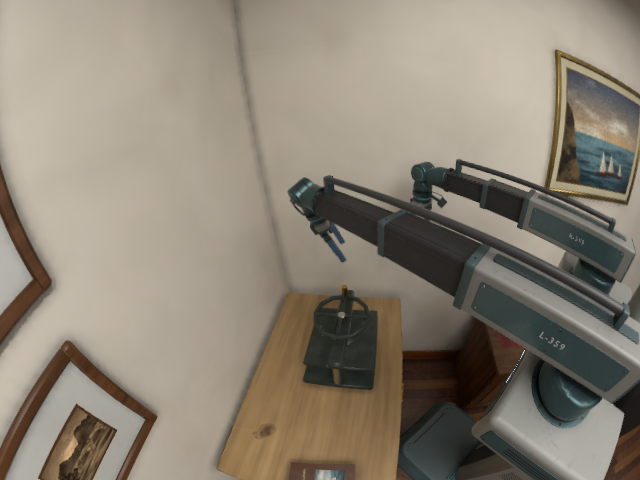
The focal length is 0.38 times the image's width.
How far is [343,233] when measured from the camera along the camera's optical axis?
1.128 m

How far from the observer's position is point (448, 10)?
0.515 meters

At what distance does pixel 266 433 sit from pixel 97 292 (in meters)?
0.745

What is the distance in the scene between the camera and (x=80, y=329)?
281 mm

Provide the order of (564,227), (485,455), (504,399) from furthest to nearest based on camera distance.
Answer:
(485,455) > (564,227) > (504,399)

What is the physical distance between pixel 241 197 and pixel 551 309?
3.087ft

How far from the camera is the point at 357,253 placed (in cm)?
117.3

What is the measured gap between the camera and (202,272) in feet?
2.228

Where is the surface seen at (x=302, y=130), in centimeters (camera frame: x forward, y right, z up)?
(90.4, -6.9, 43.2)

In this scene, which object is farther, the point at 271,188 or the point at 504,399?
the point at 271,188

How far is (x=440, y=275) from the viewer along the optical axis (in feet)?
1.132

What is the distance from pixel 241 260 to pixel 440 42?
1112mm

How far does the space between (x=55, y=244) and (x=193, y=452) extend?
2.366 ft

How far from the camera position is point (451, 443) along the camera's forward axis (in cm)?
82.0

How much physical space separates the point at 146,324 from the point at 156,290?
0.289 feet

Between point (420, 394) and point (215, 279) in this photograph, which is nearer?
point (215, 279)

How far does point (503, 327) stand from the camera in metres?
0.259

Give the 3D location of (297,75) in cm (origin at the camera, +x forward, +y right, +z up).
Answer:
(78.2, -8.5, 62.1)

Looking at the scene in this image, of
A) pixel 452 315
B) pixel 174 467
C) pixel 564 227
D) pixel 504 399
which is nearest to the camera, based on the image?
pixel 504 399

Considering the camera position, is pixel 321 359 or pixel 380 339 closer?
pixel 321 359

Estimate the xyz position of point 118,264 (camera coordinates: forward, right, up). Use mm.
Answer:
(392, -421, -51)

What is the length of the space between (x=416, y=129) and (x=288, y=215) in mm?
674

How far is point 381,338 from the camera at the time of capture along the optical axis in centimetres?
101.9
